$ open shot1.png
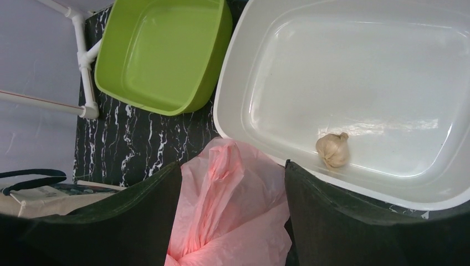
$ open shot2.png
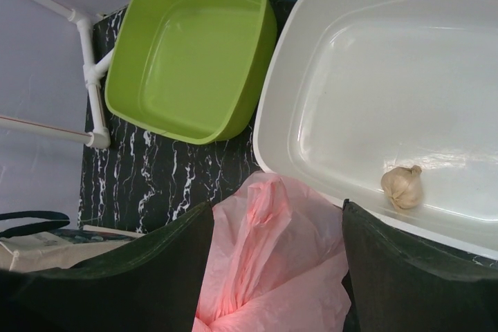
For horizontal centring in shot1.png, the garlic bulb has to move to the left.
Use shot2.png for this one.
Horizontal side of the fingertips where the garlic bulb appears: right
